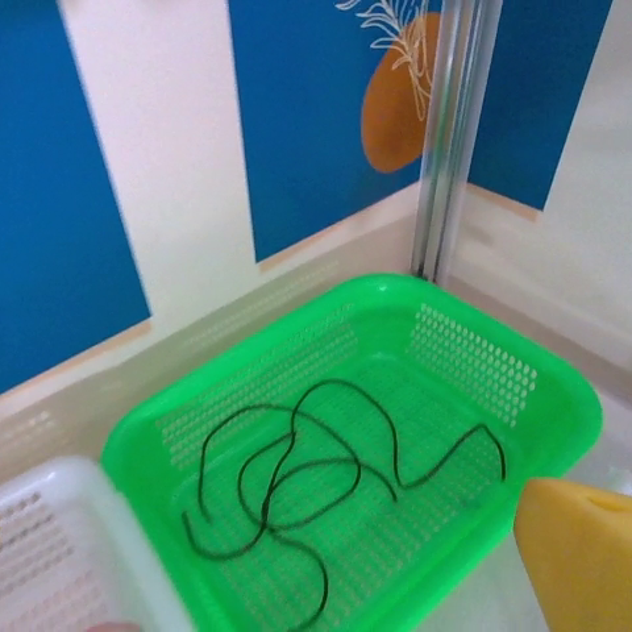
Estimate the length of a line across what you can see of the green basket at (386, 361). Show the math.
Physical size: about 27.2 cm
Edges: (283, 319), (445, 593)
Apparent size = sqrt((445 - 283)^2 + (593 - 319)^2) = 318 px
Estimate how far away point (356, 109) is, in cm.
51.5
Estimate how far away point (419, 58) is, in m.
0.531
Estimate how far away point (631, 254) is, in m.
0.510
